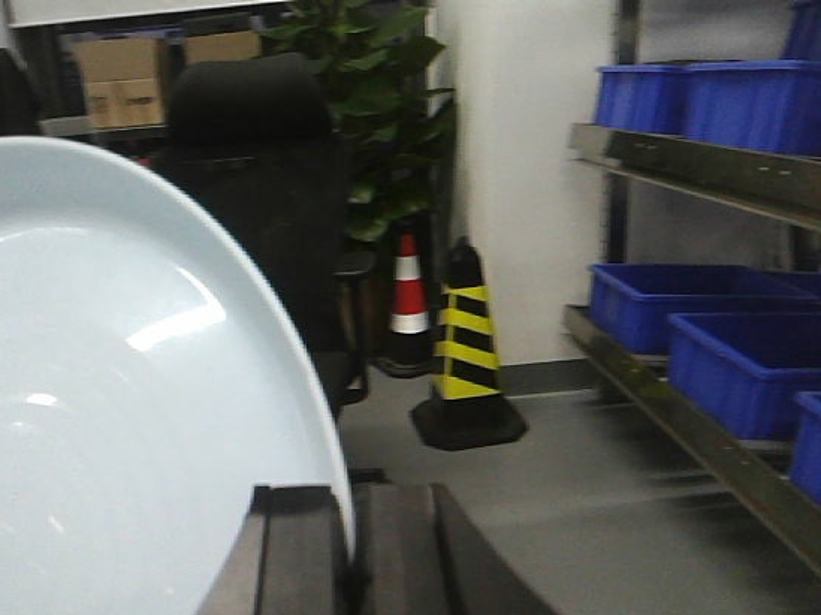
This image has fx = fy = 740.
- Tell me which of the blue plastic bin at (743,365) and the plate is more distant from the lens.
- the blue plastic bin
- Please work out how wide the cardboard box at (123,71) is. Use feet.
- 1.0ft
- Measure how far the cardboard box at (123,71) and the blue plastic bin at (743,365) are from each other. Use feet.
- 7.3ft
